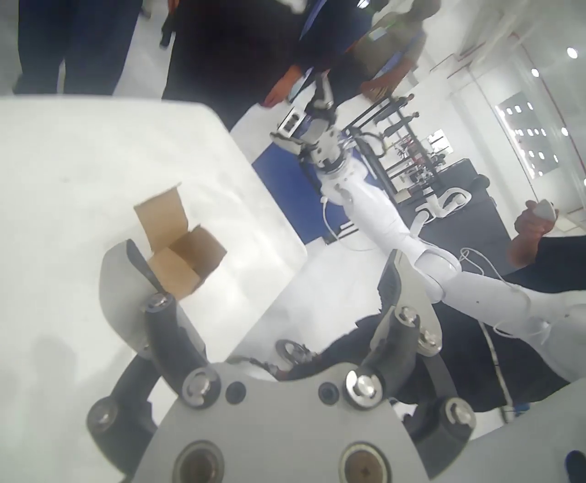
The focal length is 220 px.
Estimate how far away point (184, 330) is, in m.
0.072
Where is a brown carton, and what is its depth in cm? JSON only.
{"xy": [184, 259], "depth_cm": 34.3}
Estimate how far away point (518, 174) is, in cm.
460.4
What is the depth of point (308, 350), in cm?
133.2
